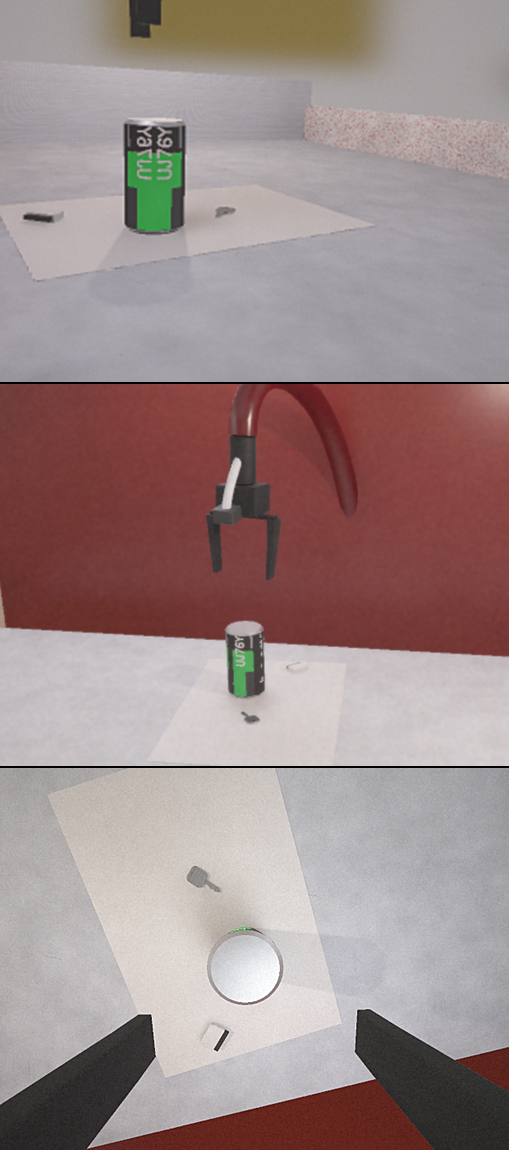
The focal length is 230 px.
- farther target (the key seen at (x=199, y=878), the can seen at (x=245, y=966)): The key.
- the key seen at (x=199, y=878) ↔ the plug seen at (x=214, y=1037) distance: 21.4 centimetres.
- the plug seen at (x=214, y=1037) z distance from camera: 32.2 centimetres.
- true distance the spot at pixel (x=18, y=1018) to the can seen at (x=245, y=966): 34.9 centimetres.
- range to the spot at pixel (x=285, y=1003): 32.9 centimetres.
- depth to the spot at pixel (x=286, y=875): 30.1 centimetres.
